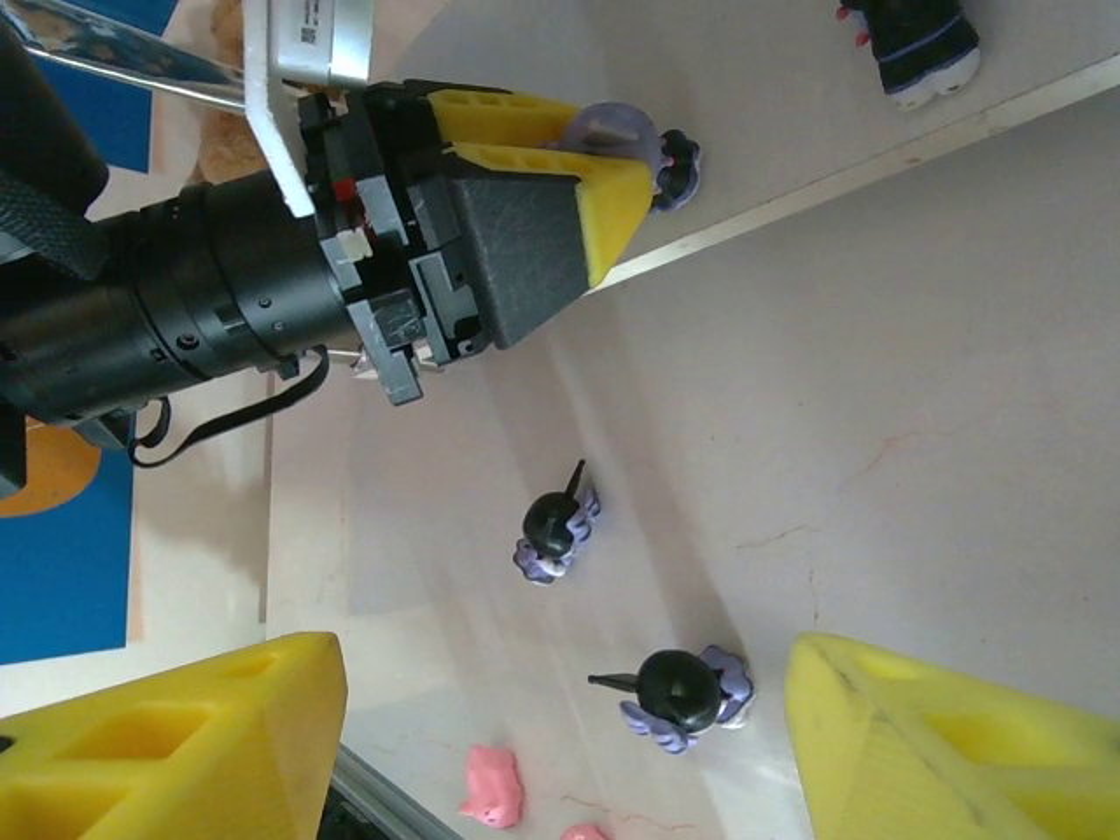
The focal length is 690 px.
Tell me how wide the dark purple-and-white figurine at <557, 520> is. Tell me briefly. Answer: 0.036 meters wide.
how long is the dark purple-and-white figurine at <557, 520>
Tell me briefly. Answer: Maybe 0.062 meters.
